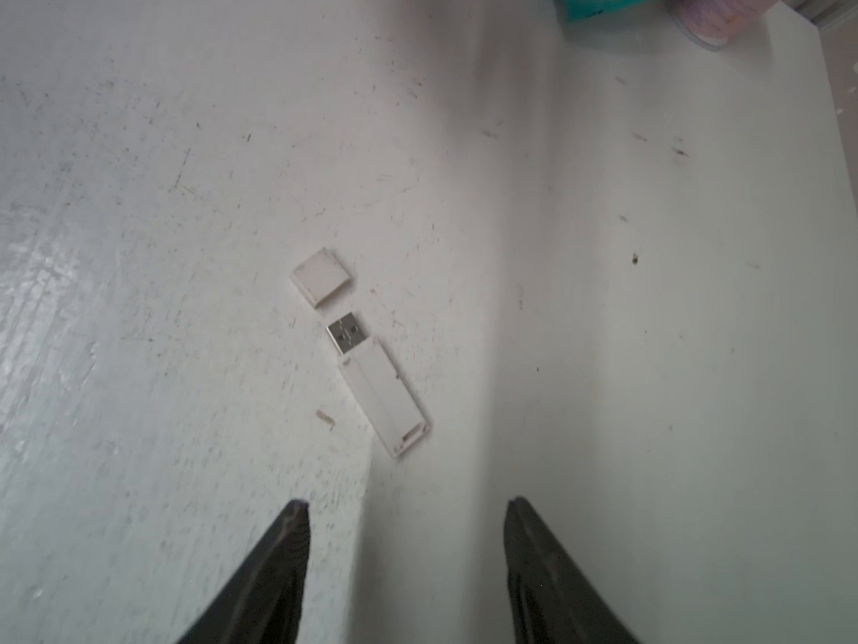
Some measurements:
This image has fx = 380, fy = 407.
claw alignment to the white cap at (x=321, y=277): left 4 cm; up 3 cm
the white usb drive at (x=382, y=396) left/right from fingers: left 1 cm
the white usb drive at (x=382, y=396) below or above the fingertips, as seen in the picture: above
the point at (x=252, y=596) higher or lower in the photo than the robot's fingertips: lower
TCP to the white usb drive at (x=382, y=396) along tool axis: 5 cm
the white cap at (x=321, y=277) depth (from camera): 15 cm
